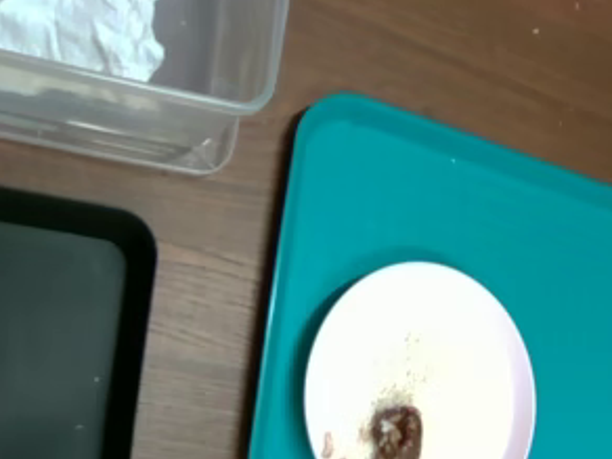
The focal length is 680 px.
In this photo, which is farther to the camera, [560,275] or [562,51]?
[562,51]

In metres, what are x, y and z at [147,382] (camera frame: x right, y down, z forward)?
(-0.093, 0.091, 0.405)

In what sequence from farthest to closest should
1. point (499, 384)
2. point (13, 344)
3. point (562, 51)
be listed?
point (562, 51)
point (499, 384)
point (13, 344)

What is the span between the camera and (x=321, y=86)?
503 millimetres

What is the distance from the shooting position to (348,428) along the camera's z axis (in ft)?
1.44

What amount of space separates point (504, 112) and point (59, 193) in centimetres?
36.0

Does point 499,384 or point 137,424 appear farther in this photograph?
point 499,384

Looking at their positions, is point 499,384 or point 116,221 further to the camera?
point 499,384

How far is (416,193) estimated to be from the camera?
0.51 metres

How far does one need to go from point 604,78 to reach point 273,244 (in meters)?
0.38

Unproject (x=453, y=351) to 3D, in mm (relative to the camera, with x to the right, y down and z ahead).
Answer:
(107, 88, 484)

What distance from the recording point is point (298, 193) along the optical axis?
1.549 ft

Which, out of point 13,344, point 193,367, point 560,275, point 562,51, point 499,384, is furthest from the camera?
point 562,51

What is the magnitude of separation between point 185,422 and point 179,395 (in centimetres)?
1.7

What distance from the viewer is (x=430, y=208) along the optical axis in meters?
0.52

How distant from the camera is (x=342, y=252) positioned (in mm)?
477

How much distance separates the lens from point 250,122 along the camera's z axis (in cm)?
47.3

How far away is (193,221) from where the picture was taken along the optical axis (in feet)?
1.45

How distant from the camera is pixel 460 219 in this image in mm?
525

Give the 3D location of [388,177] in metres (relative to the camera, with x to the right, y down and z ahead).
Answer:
(0.062, -0.039, 0.507)

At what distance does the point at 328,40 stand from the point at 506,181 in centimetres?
18.3

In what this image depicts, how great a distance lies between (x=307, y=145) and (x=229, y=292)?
0.387 feet

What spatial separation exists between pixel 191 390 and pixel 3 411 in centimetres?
10.4
